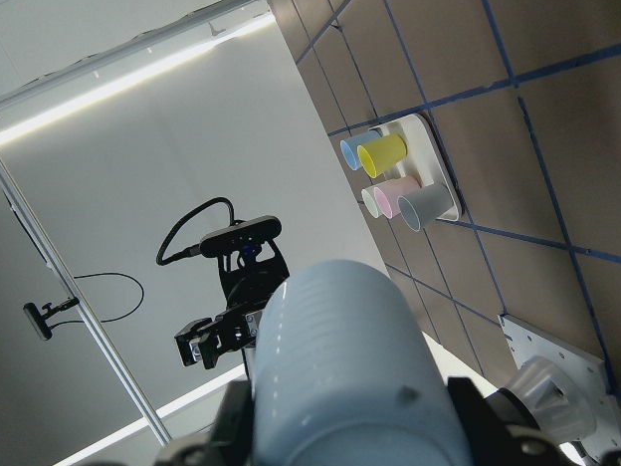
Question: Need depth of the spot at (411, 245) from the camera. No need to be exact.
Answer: 125 cm

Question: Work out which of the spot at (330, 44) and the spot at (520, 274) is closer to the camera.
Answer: the spot at (520, 274)

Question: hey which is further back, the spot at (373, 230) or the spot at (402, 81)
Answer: the spot at (373, 230)

